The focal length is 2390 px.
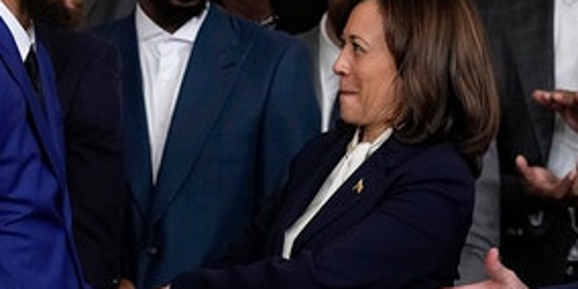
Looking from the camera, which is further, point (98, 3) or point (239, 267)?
point (98, 3)

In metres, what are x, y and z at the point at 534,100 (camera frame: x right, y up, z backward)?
(0.61, 0.11, -5.98)

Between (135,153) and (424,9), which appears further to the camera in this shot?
(135,153)

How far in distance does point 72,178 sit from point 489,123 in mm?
1033

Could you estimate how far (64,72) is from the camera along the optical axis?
524 centimetres

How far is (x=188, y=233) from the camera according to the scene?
220 inches

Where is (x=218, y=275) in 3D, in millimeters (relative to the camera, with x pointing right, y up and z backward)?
(-134, -251, -4572)

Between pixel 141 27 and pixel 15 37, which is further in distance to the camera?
pixel 141 27

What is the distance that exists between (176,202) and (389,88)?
1.13 metres

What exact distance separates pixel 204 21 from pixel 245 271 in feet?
4.49

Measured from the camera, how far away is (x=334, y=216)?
4572 millimetres

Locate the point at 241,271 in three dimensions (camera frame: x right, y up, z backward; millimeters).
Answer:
(-90, -240, -4530)

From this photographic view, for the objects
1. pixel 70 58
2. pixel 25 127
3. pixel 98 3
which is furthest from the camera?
pixel 98 3

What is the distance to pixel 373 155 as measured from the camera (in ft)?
15.1

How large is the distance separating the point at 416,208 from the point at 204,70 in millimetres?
1316

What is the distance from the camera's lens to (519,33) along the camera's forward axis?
6.08 meters

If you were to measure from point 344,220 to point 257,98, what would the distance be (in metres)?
1.16

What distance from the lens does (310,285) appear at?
14.5ft

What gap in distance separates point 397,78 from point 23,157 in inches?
29.8

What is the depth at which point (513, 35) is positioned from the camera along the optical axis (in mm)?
6078

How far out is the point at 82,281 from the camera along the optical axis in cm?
450

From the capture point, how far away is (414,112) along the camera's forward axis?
14.9ft

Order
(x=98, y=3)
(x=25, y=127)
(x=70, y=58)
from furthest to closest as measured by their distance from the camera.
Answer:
(x=98, y=3)
(x=70, y=58)
(x=25, y=127)
